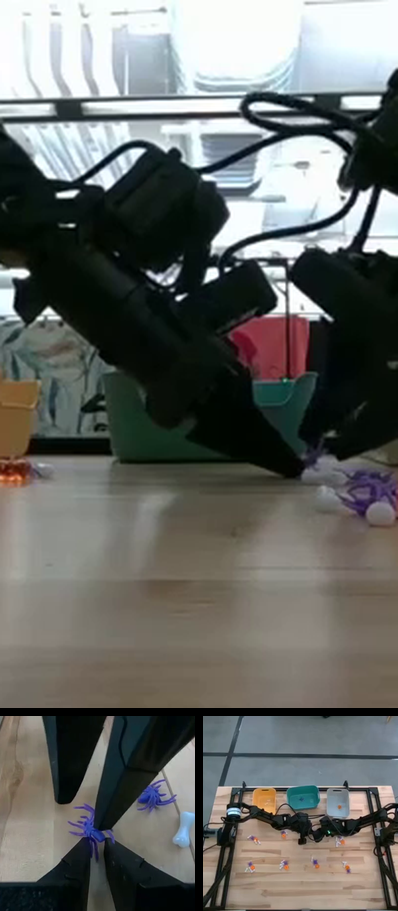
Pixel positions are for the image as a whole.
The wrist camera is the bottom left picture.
Prompt: Which way and how far, horizontally and vertically, to line the fingers up with the small purple spider seen at 89,828?
Response: Left: 0.005 m, up: 0.007 m.

Prompt: left or right of the jaws: the white bone seen at 183,828
A. right B. left
Response: A.

Prompt: In the camera on the hand, the white bone seen at 183,828 is how much up or down from the gripper center line?
Response: Up: 0.009 m.

